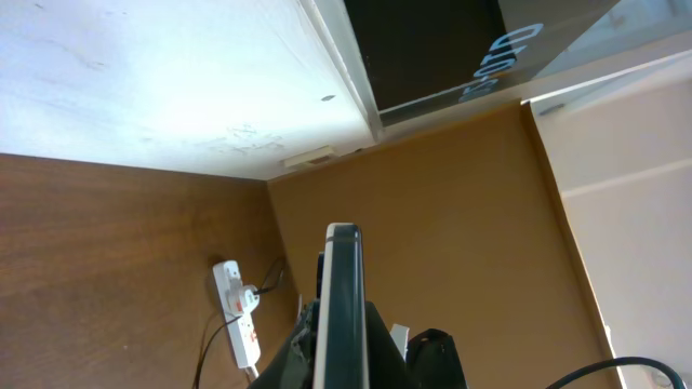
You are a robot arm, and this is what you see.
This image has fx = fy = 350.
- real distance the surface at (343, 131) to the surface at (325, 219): 39.8cm
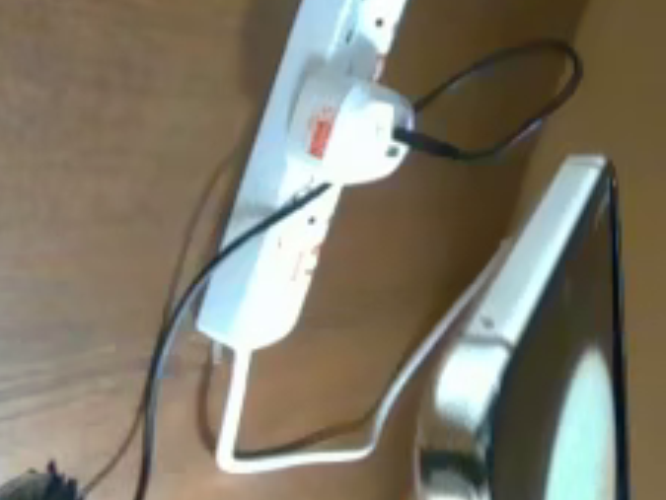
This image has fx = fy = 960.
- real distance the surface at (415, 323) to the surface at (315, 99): 34.1cm
